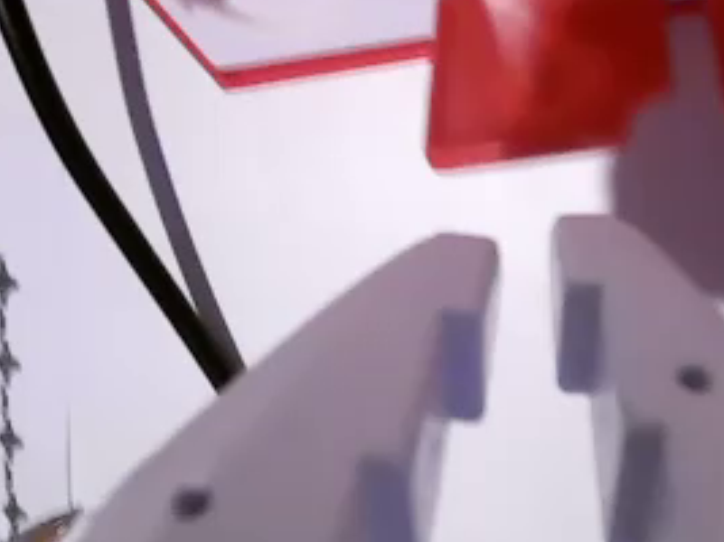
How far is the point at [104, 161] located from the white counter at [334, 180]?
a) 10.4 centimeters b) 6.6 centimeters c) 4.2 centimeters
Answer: c
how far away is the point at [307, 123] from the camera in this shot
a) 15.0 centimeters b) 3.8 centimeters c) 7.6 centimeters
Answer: a
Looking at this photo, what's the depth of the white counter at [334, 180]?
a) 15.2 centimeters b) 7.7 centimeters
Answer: a
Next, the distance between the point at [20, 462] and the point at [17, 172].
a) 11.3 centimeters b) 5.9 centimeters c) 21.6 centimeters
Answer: b
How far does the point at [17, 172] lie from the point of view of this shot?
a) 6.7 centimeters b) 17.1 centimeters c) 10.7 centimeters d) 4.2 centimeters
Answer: b
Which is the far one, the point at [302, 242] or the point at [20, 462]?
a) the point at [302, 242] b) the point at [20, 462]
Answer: b
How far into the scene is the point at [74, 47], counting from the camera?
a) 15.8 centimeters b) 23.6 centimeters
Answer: a
